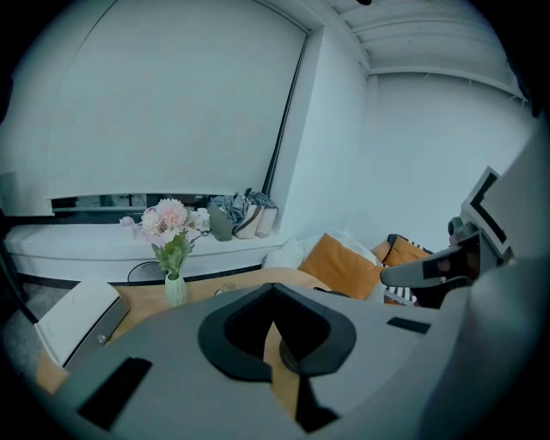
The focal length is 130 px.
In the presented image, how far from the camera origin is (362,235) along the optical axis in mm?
1356

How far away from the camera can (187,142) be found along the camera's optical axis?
648 millimetres

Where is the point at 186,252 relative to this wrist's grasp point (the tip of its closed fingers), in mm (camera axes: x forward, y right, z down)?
(139, -196, 10)

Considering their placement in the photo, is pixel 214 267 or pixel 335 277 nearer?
pixel 335 277

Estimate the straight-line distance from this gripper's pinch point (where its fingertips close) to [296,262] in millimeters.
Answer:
973

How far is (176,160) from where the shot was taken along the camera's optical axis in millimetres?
654

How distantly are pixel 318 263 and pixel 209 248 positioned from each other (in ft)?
2.431

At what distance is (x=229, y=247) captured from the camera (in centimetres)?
82.0

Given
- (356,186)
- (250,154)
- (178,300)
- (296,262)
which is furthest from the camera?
(356,186)

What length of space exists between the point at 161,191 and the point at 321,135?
1.251 meters

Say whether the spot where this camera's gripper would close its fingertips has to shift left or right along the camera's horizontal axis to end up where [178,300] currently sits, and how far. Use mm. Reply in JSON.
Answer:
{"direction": "left", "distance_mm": 235}

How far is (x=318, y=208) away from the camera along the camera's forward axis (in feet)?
4.015

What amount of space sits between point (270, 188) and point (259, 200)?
0.235 meters

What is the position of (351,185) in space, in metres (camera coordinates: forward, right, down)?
(1.435, 0.984, -0.474)

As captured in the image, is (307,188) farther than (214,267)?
Yes

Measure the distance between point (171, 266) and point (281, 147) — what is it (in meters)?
1.102

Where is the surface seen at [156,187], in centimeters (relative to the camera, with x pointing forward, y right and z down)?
(64.2, -72.8, -22.3)

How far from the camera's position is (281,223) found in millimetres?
1040

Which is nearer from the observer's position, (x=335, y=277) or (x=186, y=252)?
(x=186, y=252)

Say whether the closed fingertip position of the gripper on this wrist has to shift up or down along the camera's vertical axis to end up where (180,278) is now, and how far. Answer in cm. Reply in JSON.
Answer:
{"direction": "down", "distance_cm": 7.3}

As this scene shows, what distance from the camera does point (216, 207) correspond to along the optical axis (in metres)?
0.799

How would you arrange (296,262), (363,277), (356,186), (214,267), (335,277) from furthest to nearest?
1. (356,186)
2. (296,262)
3. (214,267)
4. (335,277)
5. (363,277)

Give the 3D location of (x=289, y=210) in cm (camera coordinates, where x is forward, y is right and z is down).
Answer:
(102.9, 13.2, -10.5)

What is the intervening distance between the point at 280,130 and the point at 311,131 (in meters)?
0.276

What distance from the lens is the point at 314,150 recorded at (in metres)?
0.930

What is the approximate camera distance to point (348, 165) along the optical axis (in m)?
1.248

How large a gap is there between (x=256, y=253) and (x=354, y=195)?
4.335 feet
